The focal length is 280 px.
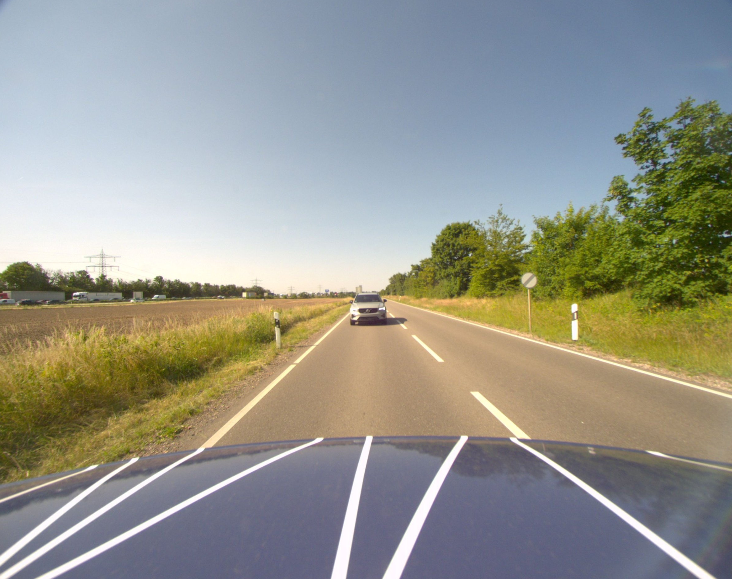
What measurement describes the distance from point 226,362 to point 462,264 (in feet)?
85.1

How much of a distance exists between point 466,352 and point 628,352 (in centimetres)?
361

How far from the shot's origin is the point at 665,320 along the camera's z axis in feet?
26.3

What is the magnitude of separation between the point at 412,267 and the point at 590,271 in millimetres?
41305

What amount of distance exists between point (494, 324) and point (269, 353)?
10091mm

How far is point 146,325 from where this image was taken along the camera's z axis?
18.3 m

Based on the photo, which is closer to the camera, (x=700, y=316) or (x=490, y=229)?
(x=700, y=316)

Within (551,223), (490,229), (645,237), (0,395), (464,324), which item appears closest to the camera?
(0,395)

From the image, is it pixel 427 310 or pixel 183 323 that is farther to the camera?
pixel 427 310

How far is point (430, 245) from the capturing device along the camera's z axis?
3174 cm

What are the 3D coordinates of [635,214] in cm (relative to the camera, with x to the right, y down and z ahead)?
(870, -241, 897)

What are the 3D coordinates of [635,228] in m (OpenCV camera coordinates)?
(8.96, -2.01, 9.23)

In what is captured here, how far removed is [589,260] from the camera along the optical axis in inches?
506

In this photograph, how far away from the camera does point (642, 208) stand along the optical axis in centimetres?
877

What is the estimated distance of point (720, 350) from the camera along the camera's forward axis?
516 cm

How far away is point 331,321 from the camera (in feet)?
58.2

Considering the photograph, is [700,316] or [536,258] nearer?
[700,316]

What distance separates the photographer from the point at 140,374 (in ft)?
17.5

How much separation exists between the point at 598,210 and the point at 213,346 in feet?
60.6

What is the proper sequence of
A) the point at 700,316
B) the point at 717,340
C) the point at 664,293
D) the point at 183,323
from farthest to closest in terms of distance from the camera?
the point at 183,323
the point at 664,293
the point at 700,316
the point at 717,340

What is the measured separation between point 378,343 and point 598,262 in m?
10.8

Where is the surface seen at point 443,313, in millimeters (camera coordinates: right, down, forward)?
(6175, 1917, 22249)

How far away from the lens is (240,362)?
24.3 ft
